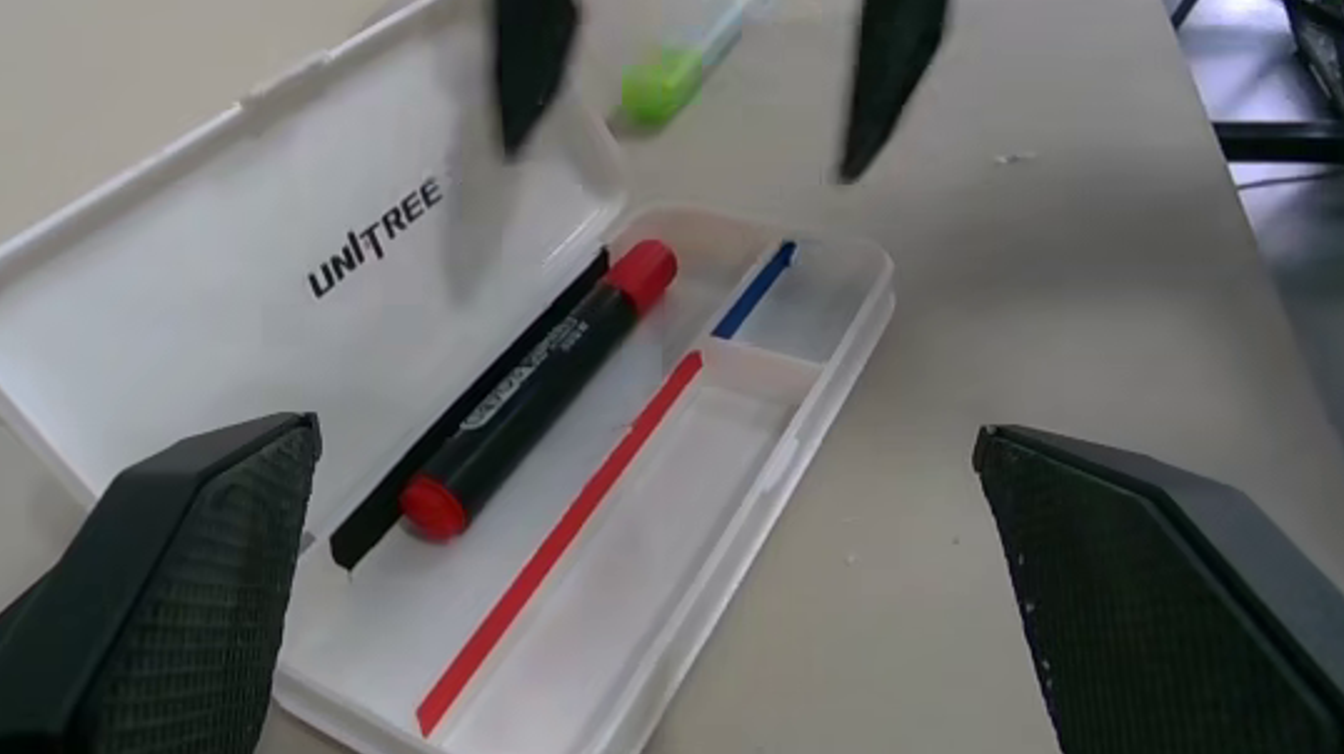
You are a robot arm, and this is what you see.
Input: For the red marker seen at (530, 395) and the pencil case seen at (530, 635), which is farther from the camera?
Output: red marker
Input: Let's figure out how wide the red marker seen at (530, 395) is. [millimeters] No need to be exact. Number only.
Output: 18
